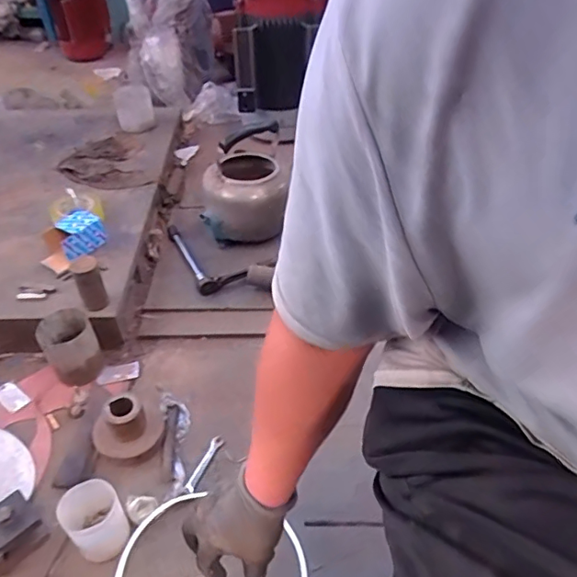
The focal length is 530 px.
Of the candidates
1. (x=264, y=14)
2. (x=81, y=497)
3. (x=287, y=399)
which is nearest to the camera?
(x=287, y=399)

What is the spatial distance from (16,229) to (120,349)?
0.456 metres

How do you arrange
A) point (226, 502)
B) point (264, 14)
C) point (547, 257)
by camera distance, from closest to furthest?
point (547, 257) < point (226, 502) < point (264, 14)

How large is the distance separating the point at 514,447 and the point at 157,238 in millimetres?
1114

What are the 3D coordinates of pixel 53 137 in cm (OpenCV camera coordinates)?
(-74.6, -48.0, 167.5)

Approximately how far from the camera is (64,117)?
1.819m

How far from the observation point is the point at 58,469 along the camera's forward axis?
876 mm

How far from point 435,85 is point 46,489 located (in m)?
0.882

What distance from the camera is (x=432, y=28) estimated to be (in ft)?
0.646

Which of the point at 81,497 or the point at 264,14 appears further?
the point at 264,14

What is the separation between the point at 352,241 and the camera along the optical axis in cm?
31.3

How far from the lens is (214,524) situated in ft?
1.989

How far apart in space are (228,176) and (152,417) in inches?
22.42

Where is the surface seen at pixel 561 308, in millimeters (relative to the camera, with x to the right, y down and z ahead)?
(122, 9, 236)

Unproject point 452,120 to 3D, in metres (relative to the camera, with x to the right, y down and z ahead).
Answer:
(0.065, -0.067, 0.210)

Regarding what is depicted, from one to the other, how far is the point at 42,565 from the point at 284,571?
0.354 m

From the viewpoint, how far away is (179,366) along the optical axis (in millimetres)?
1044

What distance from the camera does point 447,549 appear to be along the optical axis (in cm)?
31.0

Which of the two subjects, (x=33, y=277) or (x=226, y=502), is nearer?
(x=226, y=502)

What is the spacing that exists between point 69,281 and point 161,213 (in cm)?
41.3

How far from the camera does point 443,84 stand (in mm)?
203

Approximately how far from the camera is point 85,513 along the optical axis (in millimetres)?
748

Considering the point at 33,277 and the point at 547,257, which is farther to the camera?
the point at 33,277
